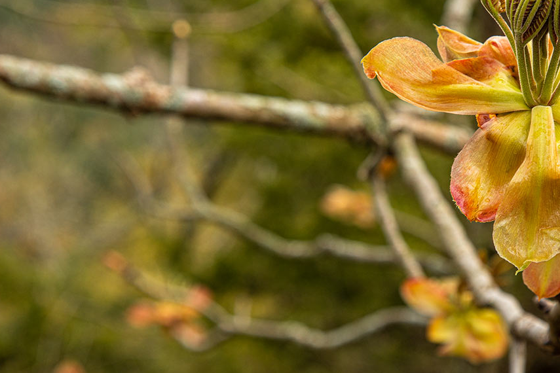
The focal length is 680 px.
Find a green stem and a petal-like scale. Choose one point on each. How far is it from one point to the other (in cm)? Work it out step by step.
Green stem: pixel (523, 71), depth: about 15.8 cm
Petal-like scale: pixel (435, 81), depth: about 16.1 cm
Gap across the image: about 2.0 cm
Depth gap = 16.1 - 15.8 = 0.3 cm
Distance = sqrt(gap across the image^2 + depth gap^2) = sqrt(2.0^2 + 0.3^2) = 2.0 cm
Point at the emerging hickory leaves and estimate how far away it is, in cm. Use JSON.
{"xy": [529, 107], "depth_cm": 16.5}
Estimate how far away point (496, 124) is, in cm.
16.3
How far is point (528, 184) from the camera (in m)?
0.157
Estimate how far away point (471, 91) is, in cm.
16.1
